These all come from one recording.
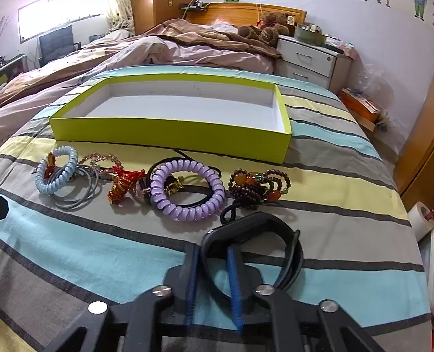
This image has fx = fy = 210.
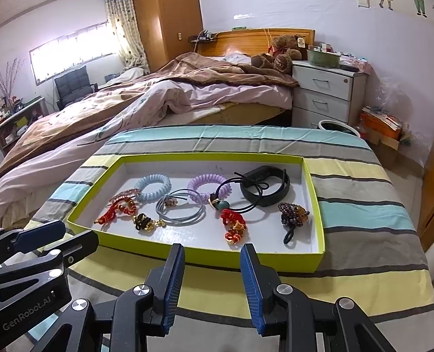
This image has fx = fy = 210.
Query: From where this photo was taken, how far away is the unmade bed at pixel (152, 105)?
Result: 756 millimetres
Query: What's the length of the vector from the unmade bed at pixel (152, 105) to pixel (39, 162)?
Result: 478 millimetres
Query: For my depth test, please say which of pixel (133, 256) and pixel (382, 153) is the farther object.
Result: Pixel (382, 153)
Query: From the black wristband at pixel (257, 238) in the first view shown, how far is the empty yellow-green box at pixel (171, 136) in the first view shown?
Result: 120 millimetres
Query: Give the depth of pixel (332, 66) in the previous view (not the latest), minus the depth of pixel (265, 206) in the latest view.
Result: 705 millimetres
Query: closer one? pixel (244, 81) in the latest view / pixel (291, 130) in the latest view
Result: Pixel (291, 130) in the latest view
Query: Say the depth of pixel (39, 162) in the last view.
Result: 536 millimetres
